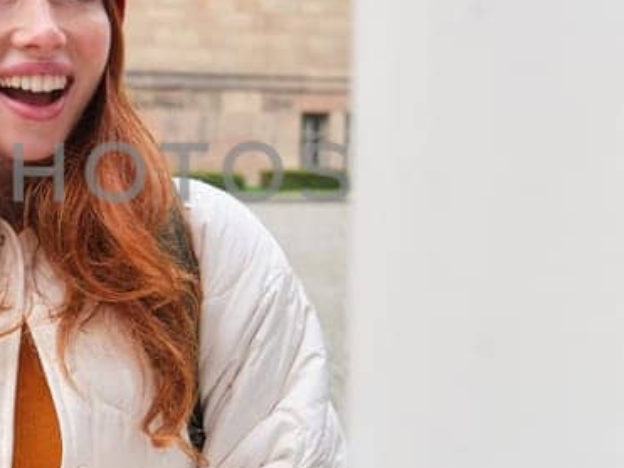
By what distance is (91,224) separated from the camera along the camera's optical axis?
63.3 inches

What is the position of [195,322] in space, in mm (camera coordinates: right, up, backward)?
(-120, -91, -1626)

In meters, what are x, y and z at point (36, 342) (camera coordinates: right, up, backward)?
(-0.27, -0.11, -1.56)

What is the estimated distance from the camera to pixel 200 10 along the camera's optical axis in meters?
24.1

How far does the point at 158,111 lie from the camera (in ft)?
77.0

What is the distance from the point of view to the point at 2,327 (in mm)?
1550

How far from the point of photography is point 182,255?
5.43 ft

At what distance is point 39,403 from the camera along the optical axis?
1593 millimetres

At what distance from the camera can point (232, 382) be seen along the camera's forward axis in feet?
5.31

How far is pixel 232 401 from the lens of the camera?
5.28 feet

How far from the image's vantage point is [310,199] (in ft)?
70.1
